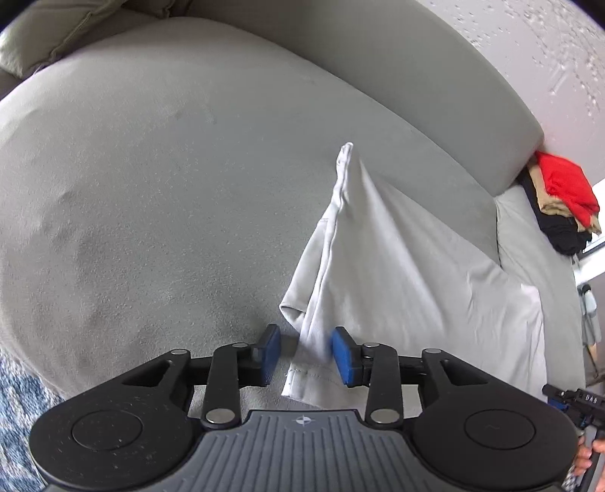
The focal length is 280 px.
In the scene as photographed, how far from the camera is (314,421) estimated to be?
6.0 centimetres

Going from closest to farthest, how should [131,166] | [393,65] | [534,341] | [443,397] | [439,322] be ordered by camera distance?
1. [443,397]
2. [131,166]
3. [439,322]
4. [534,341]
5. [393,65]

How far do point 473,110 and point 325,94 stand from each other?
0.340m

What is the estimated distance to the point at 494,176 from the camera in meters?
0.524

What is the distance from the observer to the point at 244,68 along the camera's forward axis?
31.4 centimetres

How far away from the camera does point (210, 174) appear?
207 millimetres

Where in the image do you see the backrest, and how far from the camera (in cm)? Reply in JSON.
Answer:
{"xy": [416, 64], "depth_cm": 41.3}

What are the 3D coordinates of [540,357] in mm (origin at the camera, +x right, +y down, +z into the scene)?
(376, 143, 316)

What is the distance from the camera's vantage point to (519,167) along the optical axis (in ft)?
1.635

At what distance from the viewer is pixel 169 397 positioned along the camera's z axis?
0.212 feet

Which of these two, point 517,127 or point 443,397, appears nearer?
point 443,397

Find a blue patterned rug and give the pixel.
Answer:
(14, 397)

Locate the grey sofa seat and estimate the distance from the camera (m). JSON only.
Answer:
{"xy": [151, 189], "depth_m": 0.175}

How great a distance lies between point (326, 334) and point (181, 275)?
0.312 ft

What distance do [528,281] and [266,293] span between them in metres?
0.492

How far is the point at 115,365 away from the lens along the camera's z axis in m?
0.121

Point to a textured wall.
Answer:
(548, 45)

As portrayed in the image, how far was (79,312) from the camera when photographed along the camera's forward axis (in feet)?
0.391

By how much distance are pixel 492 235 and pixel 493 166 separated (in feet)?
0.646

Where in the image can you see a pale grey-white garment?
(397, 273)

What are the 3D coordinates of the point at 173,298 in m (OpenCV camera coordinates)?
(-0.078, 0.017, 0.153)
